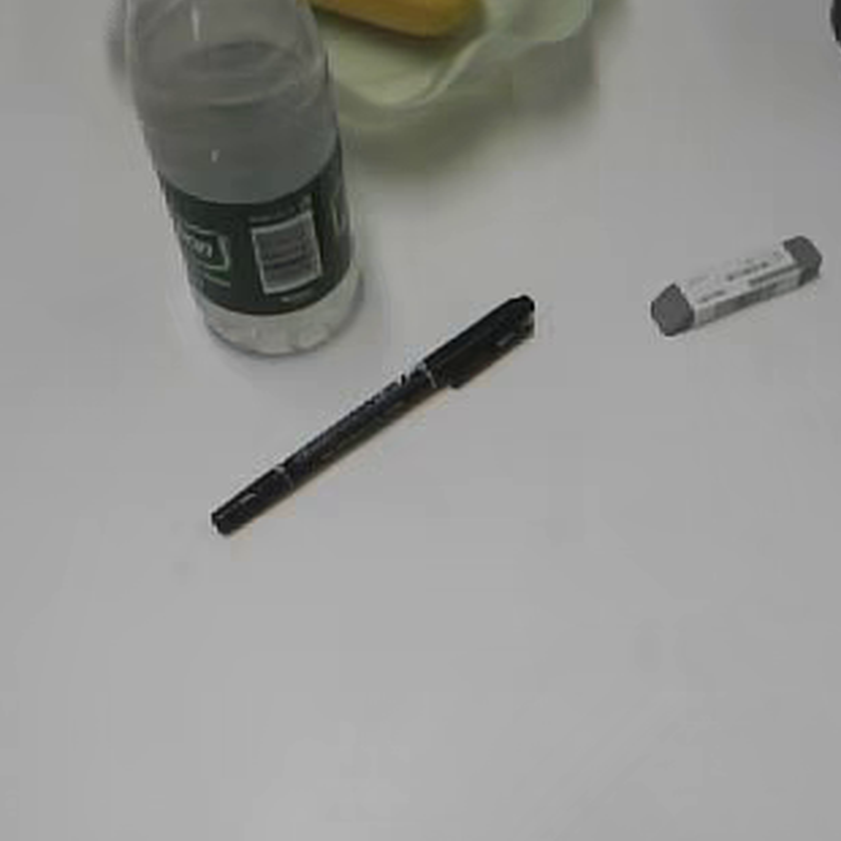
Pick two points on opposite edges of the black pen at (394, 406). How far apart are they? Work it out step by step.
Physical span ≈ 13.8 cm
Endpoints: (218, 530), (533, 309)
Apparent span = sqrt((533 - 218)^2 + (530 - 309)^2) = 385 px
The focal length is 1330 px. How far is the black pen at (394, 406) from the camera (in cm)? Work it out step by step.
Depth = focal length * physical span / apparent span = 1330 * 13.8 / 385 = 47.7 cm
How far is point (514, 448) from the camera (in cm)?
46.6
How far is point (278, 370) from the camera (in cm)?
47.9
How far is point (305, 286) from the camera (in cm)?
44.8
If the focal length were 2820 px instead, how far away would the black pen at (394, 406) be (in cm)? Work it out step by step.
Depth = focal length * physical span / apparent span = 2820 * 13.8 / 385 = 101.1 cm
